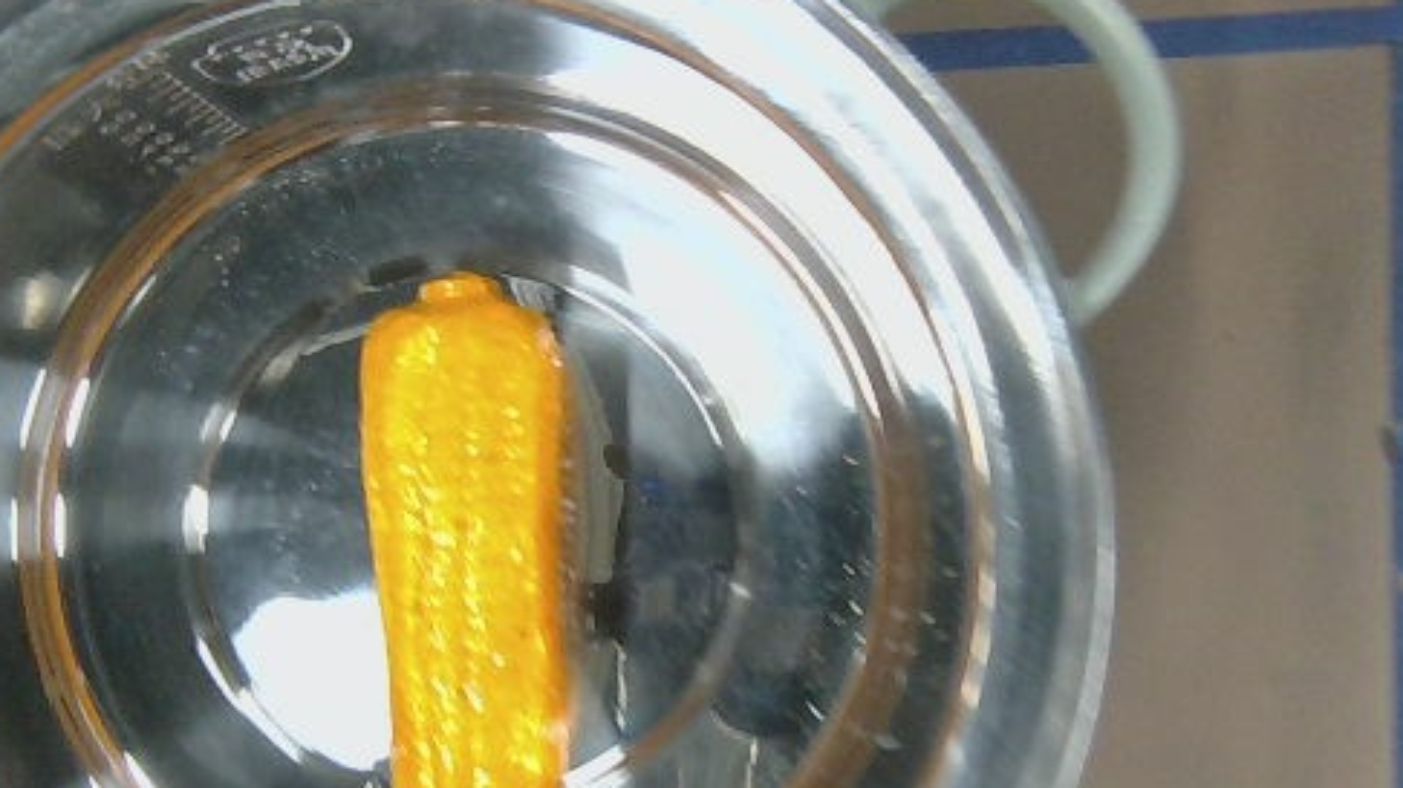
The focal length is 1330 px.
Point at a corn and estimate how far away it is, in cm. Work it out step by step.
Pixel: (463, 368)
Endpoints: (379, 598), (564, 598)
Apparent size = 564 - 379 = 185 px
True size ≈ 3.8 cm
Distance = focal length * true size / apparent size = 1330 * 3.8 / 185 = 27.3 cm
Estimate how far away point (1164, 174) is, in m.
0.23
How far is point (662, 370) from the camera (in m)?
0.31
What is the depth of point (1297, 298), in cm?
34.4
